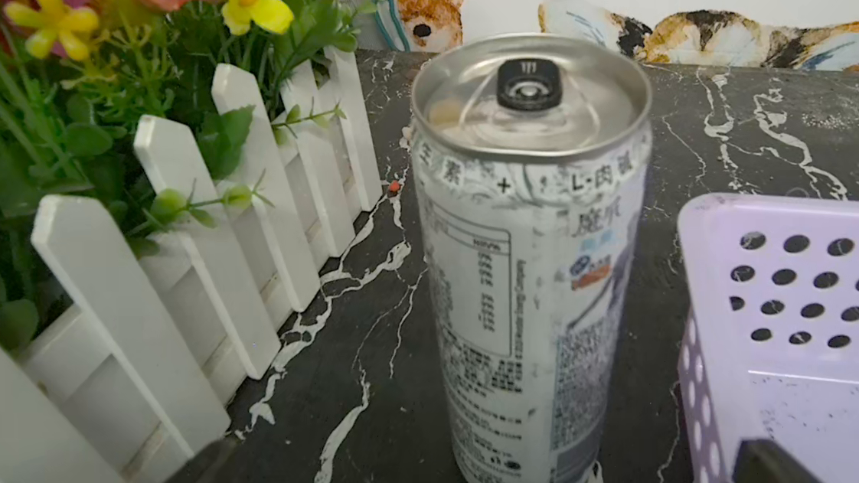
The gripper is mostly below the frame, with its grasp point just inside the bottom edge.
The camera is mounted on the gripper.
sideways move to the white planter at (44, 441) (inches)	left 5
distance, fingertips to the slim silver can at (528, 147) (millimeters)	57
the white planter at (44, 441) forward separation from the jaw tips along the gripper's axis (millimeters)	30
